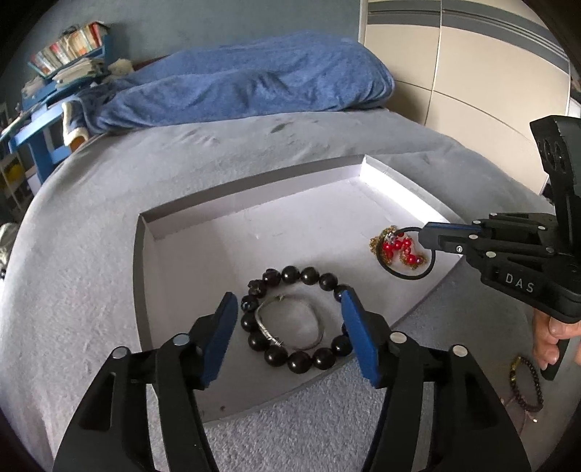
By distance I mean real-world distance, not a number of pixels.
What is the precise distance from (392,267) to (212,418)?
0.19m

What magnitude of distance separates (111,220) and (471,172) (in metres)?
0.72

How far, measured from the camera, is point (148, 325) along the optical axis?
114mm

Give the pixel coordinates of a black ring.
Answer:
(407,274)

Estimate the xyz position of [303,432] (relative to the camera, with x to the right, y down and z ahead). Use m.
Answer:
(0.008, 0.113, 0.095)

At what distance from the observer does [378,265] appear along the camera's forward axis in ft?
0.63

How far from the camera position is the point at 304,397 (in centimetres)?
11.3

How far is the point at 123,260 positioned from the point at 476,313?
35.4 centimetres

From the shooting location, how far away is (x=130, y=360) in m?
0.06

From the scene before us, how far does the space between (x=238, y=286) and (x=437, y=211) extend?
228mm

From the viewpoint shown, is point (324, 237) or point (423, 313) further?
point (324, 237)

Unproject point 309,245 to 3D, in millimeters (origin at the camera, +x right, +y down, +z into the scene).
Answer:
(18, 6, 207)

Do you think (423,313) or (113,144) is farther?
(113,144)

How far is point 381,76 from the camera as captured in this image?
712 mm

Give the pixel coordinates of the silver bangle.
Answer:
(291, 329)

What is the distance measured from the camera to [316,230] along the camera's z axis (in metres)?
0.22

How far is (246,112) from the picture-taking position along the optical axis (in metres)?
0.71

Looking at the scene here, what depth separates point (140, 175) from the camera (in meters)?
0.33

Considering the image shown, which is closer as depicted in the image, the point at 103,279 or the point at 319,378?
the point at 319,378

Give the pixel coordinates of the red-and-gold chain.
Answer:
[398, 249]
